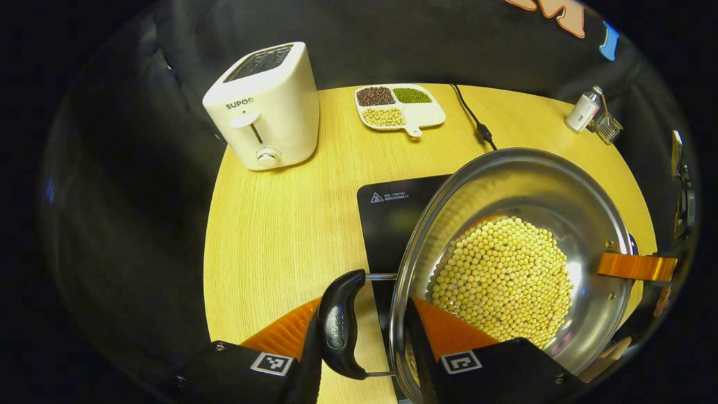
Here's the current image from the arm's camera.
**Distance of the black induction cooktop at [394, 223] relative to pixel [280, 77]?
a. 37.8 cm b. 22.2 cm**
b

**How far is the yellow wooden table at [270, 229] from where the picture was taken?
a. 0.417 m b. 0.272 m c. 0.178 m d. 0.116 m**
b

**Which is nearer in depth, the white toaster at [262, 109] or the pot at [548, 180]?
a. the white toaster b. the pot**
b

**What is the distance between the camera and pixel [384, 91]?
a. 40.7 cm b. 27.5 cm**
a

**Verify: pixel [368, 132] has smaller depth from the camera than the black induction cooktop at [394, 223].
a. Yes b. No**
b

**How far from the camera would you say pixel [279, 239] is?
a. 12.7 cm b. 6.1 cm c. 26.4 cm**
c

